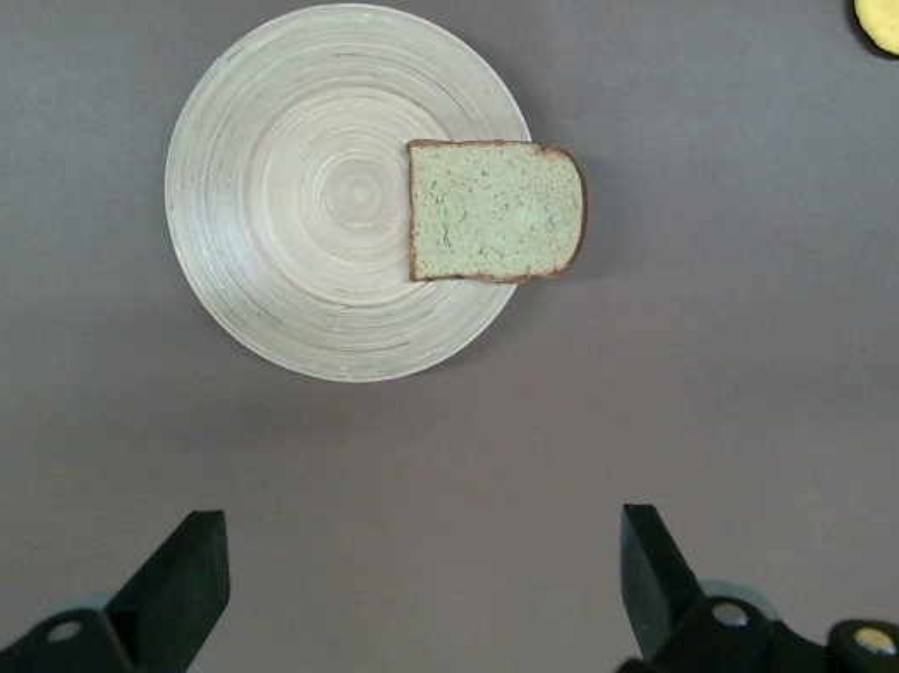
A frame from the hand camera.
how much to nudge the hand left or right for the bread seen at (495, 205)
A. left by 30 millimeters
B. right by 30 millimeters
B.
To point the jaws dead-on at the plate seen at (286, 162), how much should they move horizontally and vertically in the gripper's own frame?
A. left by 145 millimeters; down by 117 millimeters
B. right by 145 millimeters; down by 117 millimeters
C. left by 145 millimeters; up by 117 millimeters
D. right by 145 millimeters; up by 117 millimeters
C.
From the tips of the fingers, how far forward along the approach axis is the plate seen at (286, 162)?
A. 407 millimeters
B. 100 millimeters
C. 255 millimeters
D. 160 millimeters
A.
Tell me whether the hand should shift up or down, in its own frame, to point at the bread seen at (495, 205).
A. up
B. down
A.
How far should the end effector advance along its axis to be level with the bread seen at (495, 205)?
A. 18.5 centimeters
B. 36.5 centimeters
B.
